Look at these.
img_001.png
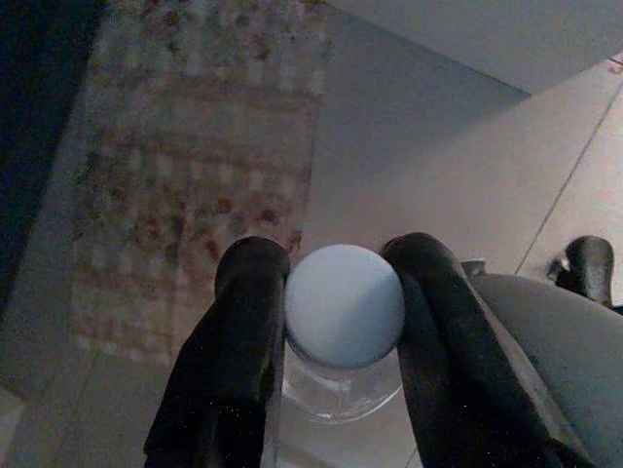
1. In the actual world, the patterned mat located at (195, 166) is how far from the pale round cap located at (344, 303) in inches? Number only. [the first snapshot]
24.7
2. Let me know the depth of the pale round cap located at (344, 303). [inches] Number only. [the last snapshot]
3.2
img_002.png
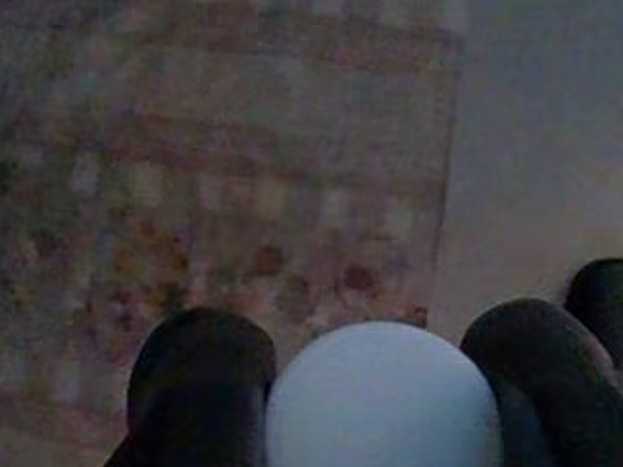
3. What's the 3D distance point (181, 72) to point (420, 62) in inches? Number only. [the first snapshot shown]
15.0
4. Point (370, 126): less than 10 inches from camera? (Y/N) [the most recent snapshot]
N
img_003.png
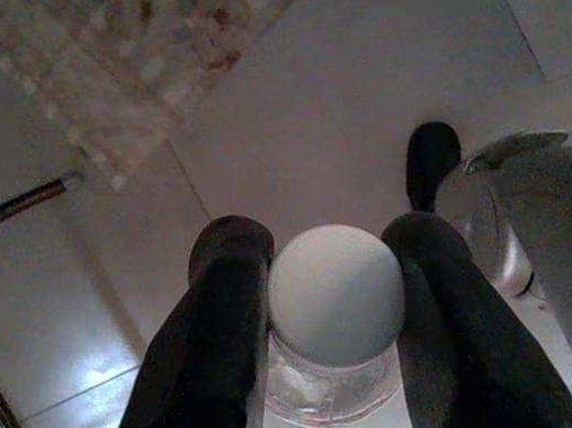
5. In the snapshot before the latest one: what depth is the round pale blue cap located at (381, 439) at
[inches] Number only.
3.2
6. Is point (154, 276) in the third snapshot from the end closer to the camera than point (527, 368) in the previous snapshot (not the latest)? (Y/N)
N
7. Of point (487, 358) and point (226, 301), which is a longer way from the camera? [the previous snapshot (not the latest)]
point (226, 301)
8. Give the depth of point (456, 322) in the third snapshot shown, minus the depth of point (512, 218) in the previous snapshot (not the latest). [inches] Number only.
-22.0
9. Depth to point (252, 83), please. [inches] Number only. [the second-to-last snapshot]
25.9
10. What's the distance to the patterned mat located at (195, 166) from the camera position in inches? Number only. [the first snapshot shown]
26.1
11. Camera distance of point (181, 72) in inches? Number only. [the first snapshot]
25.5
